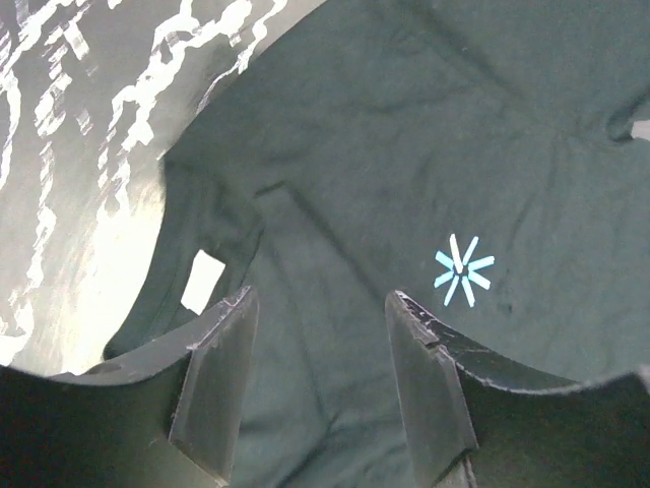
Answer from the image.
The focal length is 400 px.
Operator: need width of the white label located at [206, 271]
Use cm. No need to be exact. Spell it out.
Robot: two centimetres
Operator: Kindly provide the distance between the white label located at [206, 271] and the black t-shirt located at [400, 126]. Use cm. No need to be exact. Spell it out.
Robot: seventeen centimetres
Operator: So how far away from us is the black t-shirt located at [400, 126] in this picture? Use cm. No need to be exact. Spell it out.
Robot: twenty-eight centimetres
